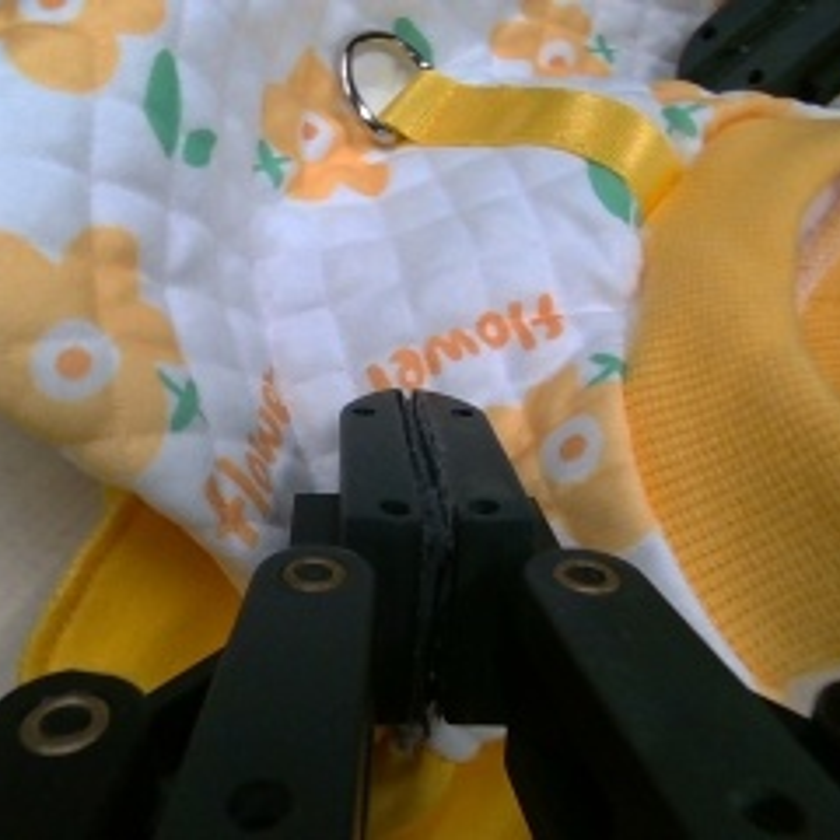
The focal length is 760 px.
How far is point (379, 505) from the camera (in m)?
0.079
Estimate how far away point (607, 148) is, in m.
0.112
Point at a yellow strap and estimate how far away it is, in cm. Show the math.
Position in the image: (442, 113)
Opposite edges: (405, 88), (680, 170)
Span in pixels = √((680 − 405)² + (170 − 88)²) = 287 px
Real span ≈ 4.8 cm
Depth = focal length × real span ÷ span in pixels = 760 × 4.8 ÷ 287 = 12.7 cm
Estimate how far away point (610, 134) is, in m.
0.113
